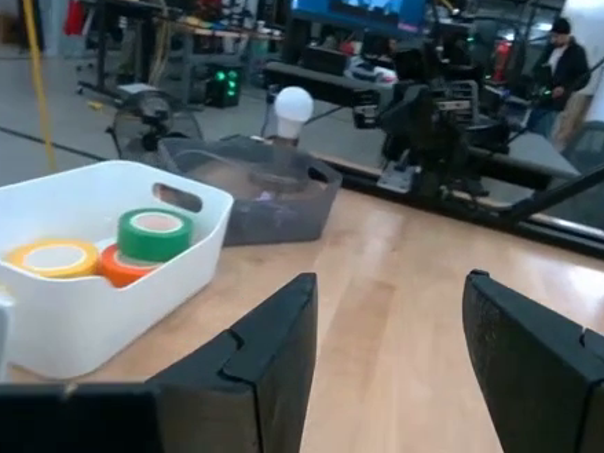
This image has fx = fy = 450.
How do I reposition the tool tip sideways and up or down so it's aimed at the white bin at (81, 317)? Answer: I'd say 168mm to the left and 95mm down.
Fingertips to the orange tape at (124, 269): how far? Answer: Around 303mm, I'd say.
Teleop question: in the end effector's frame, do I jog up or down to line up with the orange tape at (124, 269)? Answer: Move the gripper down.
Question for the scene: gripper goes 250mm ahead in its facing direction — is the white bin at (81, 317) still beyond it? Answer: no
